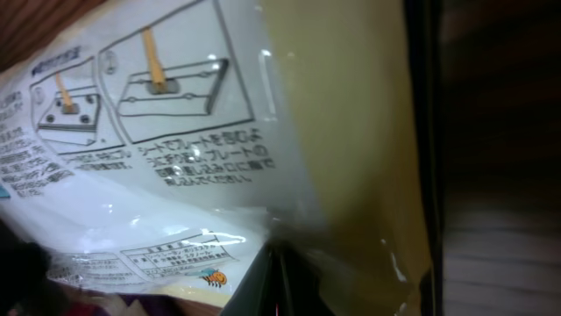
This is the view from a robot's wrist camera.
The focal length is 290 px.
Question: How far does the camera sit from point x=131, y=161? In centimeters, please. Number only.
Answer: 9.6

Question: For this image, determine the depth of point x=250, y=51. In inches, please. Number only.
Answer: 2.6

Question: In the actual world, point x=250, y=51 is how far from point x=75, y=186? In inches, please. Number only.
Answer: 3.7

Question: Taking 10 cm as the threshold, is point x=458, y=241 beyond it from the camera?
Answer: no

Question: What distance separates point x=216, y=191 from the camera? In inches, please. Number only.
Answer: 3.6

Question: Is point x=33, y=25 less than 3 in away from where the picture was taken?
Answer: no

